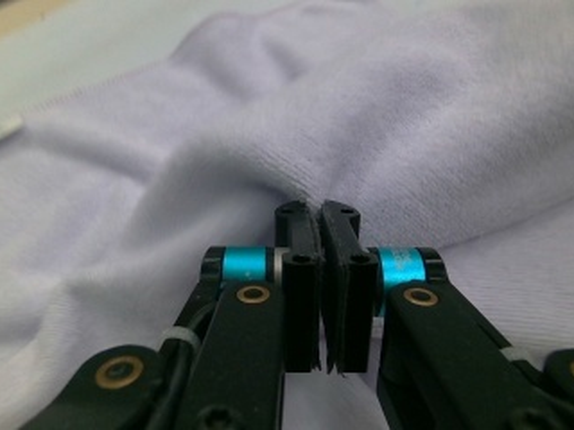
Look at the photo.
Question: distance camera pixel (391,226)
1. 22.4 centimeters
2. 12.4 centimeters
Answer: 2

Question: Tell me the distance between the camera and pixel (440,287).
1. 21.6 centimeters
2. 7.9 centimeters
3. 13.0 centimeters
Answer: 2

Question: which of pixel (158,402) and pixel (65,163) does the camera see from farther away
1. pixel (158,402)
2. pixel (65,163)
Answer: 2

Question: distance camera pixel (296,391)
1. 13.3 centimeters
2. 28.1 centimeters
Answer: 1

Question: Find the distance between pixel (31,72) and the camera.
1. 40.9 centimeters
2. 24.2 centimeters
3. 69.2 centimeters
Answer: 2

Question: How much distance separates the camera from pixel (189,334)?
1. 6.7 centimeters
2. 1.4 centimeters
3. 3.1 centimeters
4. 14.7 centimeters
Answer: 1

Question: Tell me the distance between pixel (440,287) and pixel (391,226).
1. 2.8 centimeters
2. 4.7 centimeters
Answer: 2

